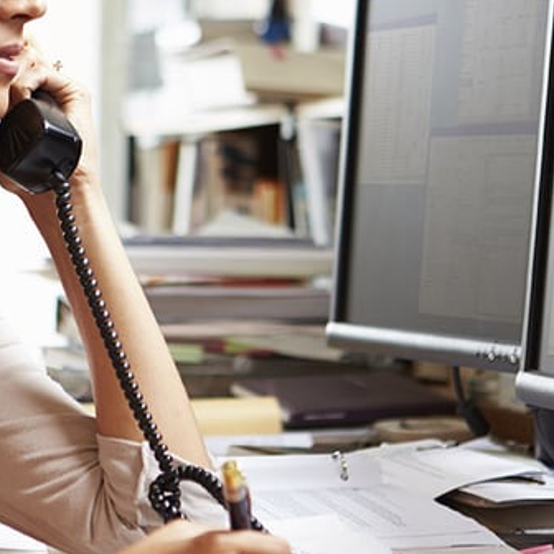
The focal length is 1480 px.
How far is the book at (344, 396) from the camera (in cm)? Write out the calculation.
Edges: (234, 383), (455, 408)
Physical size ≈ 28.0 cm
Size in pixels = √((455 - 234)² + (408 - 383)²) = 222 px
Depth = focal length × physical size / size in pixels = 1480 × 28.0 / 222 = 186.7 cm
